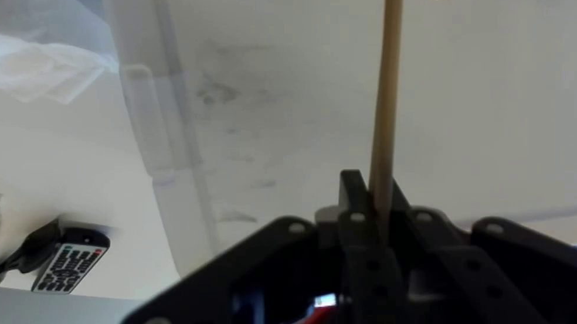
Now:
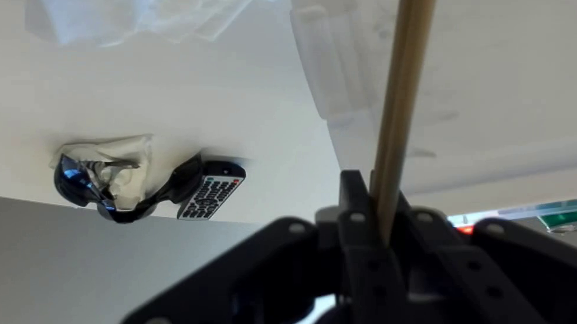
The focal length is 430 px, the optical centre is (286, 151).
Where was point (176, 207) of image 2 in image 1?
[30, 277]
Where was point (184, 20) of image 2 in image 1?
[33, 80]
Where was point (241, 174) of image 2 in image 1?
[104, 243]
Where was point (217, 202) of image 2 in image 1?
[79, 274]
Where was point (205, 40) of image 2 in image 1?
[58, 101]
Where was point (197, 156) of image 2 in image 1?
[55, 222]
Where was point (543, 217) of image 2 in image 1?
hidden
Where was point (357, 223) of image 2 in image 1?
on the gripper
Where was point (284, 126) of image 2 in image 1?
[149, 194]
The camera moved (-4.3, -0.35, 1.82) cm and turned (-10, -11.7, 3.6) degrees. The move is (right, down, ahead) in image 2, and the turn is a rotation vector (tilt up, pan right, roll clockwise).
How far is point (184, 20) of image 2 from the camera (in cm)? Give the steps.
Match in image 1: (33, 80)
Lens distortion: small
Without the rotation = (33, 80) rotated by (10, 11.7, -3.6) degrees = (127, 23)
Parallax in x = 127 - 184 = -57 px
Pixels from centre = 127 - 286 = -159 px
Depth = (focal length * move right - pixels from centre * move ahead) / parallax = (430 * (-4.3) - (-159) * 1.82) / (-57) = (-1849 - (-289.38)) / (-57) = -1559.62 / (-57) = 27.4 cm
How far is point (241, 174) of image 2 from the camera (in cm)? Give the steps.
Match in image 1: (104, 243)
Lens distortion: small
Without the rotation = (104, 243) rotated by (10, 11.7, -3.6) degrees = (207, 171)
Parallax in x = 207 - 241 = -34 px
Pixels from centre = 207 - 286 = -79 px
Depth = (focal length * move right - pixels from centre * move ahead) / parallax = (430 * (-4.3) - (-79) * 1.82) / (-34) = (-1849 - (-143.78)) / (-34) = -1705.22 / (-34) = 50.2 cm
